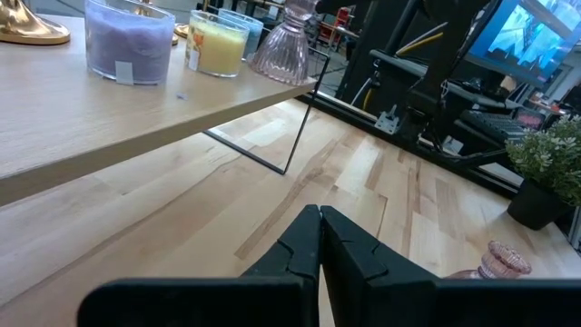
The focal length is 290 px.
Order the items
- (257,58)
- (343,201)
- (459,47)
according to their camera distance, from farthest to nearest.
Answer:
(459,47) > (343,201) > (257,58)

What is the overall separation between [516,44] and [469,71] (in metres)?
0.16

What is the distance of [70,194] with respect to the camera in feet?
0.82

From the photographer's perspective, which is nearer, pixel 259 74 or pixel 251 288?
pixel 251 288

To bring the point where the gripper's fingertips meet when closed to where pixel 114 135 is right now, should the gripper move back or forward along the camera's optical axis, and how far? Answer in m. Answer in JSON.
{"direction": "forward", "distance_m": 0.033}

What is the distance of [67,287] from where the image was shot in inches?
7.59

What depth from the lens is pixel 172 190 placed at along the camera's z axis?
0.29 m

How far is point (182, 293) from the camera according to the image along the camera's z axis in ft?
0.12

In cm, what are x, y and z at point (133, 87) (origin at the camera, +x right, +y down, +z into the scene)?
(-10.5, -5.2, 19.2)

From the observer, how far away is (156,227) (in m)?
0.24

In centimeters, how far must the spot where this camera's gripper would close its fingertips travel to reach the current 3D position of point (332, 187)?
35.9

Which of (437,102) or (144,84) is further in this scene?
(437,102)

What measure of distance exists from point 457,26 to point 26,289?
0.74m

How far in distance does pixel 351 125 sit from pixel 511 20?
701 millimetres

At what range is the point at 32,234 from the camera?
8.41 inches

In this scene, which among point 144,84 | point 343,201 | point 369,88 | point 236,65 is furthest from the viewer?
point 369,88

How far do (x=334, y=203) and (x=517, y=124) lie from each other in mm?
1004

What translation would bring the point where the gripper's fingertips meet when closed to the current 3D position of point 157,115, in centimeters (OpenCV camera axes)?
(-9.0, -4.9, 6.2)

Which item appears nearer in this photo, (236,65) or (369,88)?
(236,65)

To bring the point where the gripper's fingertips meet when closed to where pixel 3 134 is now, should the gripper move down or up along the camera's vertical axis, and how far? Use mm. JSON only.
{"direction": "up", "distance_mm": 32}

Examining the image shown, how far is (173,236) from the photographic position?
23.3 cm

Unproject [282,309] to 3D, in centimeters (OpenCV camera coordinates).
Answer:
(-0.1, 1.7, 3.6)

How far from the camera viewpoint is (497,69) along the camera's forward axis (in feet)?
3.53

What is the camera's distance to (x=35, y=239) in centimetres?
21.2

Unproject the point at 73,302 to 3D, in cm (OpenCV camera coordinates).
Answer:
(-14.1, 8.7, 18.7)

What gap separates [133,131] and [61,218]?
5.58 inches

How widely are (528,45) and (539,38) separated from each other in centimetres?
4.9
